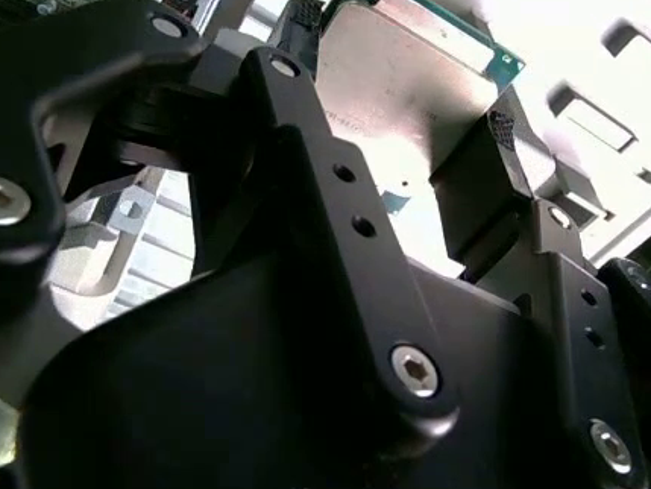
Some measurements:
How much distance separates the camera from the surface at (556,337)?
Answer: 3.6 inches.
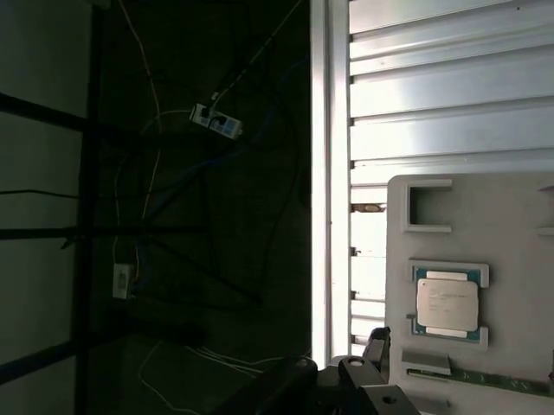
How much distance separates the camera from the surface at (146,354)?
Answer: 53.2 inches.
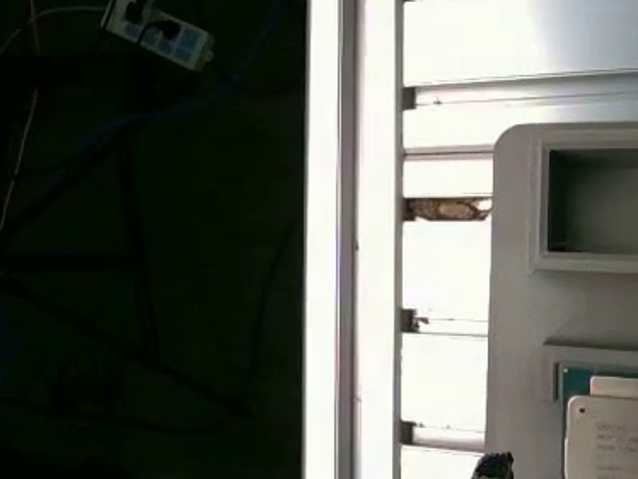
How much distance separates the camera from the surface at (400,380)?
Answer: 8.0 inches.
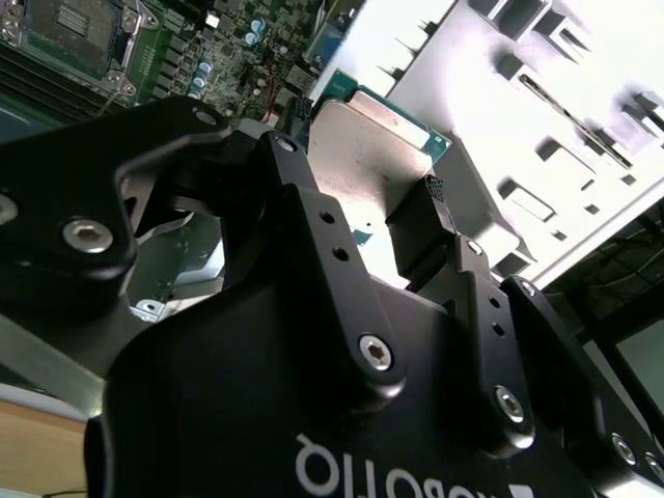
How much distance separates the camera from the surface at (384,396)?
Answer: 2.5 inches.
